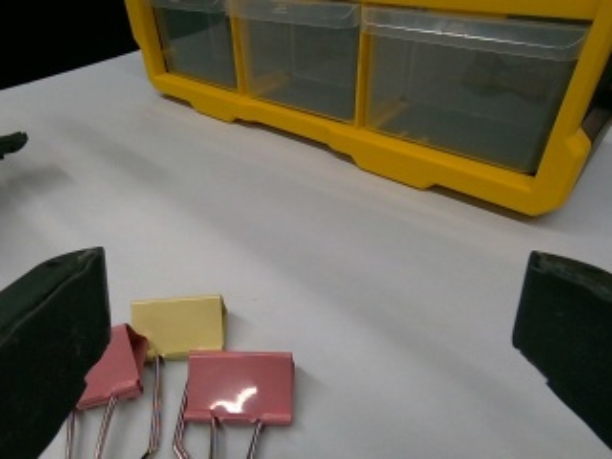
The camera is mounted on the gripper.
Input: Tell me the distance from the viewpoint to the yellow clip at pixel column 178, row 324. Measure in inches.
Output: 7.1 inches
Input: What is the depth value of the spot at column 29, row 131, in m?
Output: 0.388 meters
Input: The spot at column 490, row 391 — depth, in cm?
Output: 17.0 centimeters
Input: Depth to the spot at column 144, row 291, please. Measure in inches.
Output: 8.5 inches
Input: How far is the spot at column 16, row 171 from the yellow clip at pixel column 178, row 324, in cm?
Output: 24.9 centimeters
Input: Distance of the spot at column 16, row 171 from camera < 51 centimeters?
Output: yep
